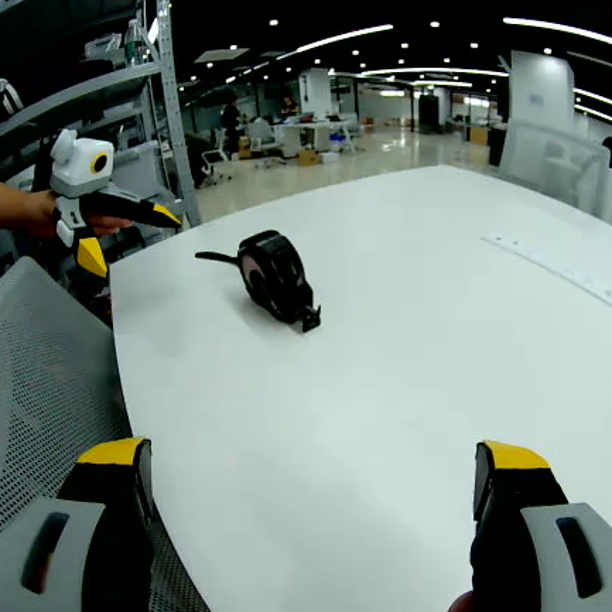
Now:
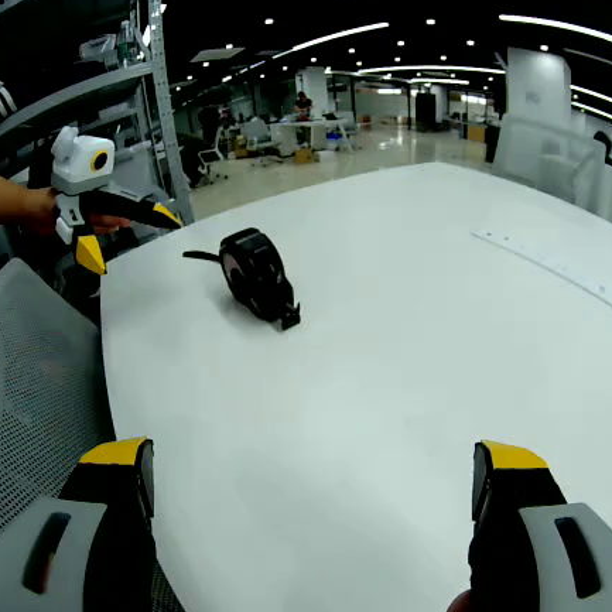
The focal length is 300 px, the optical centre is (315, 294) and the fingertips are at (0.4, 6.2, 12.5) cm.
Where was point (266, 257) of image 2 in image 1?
[287, 260]
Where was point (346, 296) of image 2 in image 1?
[364, 298]
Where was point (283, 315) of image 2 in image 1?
[303, 318]
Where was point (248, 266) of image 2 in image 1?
[269, 268]
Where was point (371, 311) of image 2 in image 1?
[388, 314]
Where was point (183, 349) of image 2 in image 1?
[193, 350]
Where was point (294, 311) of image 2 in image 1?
[314, 314]
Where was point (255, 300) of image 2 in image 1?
[275, 302]
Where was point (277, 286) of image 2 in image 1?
[297, 288]
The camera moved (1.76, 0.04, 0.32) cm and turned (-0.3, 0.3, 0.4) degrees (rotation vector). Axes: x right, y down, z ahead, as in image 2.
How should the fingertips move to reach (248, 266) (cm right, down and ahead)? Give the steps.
Same point in image 1: (269, 268)
Lens distortion: too large to triangulate
Depth ~ 30.3 cm
Right of the camera ~ -7.0 cm
Down from the camera ~ -2.9 cm
Offset = (right, down, depth) - fingertips = (-7.0, -2.9, 30.3) - (0.4, 6.2, 12.5) = (-7.4, -9.1, 17.8) cm
If I closed now, would that point be between the fingertips? no
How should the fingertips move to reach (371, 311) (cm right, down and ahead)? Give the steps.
Same point in image 1: (388, 314)
Lens distortion: too large to triangulate
Depth ~ 30.7 cm
Right of the camera = (x - centre x) * depth / focal length = (371 - 315) * 30.7 / 300 = 5.7 cm
Down from the camera = (y - centre y) * depth / focal length = (311 - 294) * 30.7 / 300 = 1.7 cm
Offset = (right, down, depth) - fingertips = (5.7, 1.7, 30.7) - (0.4, 6.2, 12.5) = (5.3, -4.5, 18.2) cm
If I closed now, would that point be between the fingertips? no
